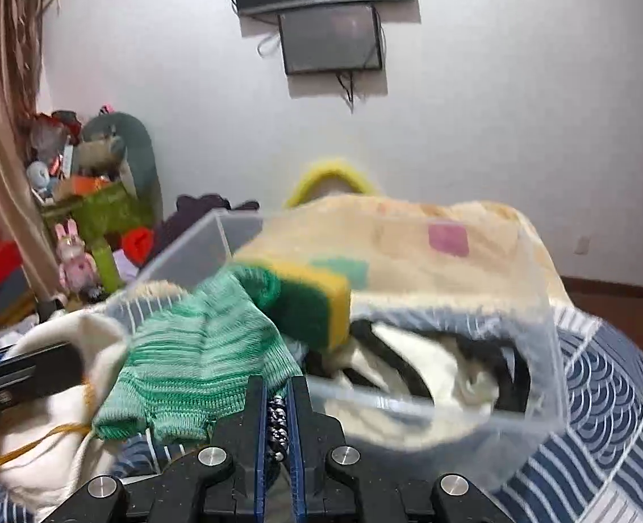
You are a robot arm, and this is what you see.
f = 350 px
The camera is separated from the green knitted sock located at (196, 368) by 4.9in.
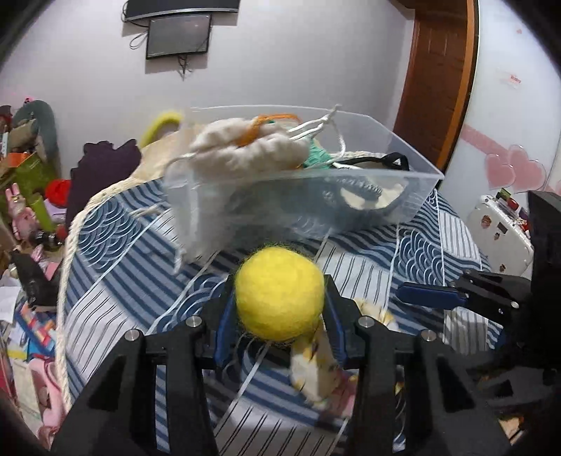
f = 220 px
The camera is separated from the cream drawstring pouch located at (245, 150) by 4.3in.
